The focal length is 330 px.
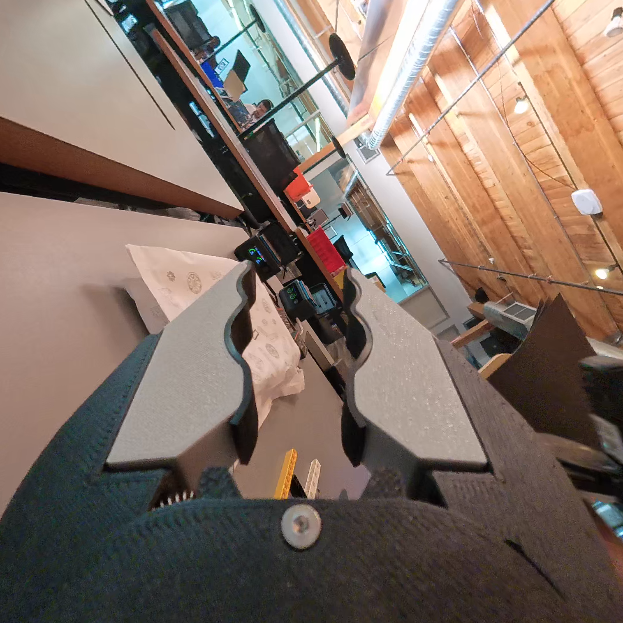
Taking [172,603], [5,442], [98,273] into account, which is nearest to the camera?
[172,603]

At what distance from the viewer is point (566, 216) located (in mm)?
4066

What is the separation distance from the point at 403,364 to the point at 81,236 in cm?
23.9

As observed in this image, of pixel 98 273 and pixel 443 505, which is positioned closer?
pixel 443 505

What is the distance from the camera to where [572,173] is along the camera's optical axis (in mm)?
3107

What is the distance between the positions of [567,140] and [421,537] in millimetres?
3965

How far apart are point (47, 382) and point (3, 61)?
0.715ft

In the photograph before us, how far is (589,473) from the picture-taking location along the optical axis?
0.257 metres

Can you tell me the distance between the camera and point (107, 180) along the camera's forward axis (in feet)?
0.928

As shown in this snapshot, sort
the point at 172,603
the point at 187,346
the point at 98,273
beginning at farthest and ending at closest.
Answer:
1. the point at 98,273
2. the point at 187,346
3. the point at 172,603

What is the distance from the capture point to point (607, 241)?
321.2 centimetres

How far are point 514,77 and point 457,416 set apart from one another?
470.9 cm

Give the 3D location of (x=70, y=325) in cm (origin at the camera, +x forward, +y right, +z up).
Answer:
(17.7, -13.0, -0.7)

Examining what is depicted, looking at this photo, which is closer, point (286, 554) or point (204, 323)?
point (286, 554)

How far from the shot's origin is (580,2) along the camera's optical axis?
2.485m

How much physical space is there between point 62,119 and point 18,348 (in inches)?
7.30

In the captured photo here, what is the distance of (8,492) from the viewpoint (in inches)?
4.53

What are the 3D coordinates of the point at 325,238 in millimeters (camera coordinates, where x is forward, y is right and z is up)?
(1840, 77, 414)

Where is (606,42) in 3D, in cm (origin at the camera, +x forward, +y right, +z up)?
(250.2, 225.4, 207.2)

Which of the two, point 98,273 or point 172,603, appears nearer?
point 172,603

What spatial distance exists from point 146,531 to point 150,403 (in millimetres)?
29

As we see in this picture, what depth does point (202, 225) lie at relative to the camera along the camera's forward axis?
0.483 metres

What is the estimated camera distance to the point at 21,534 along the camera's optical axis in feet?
0.173
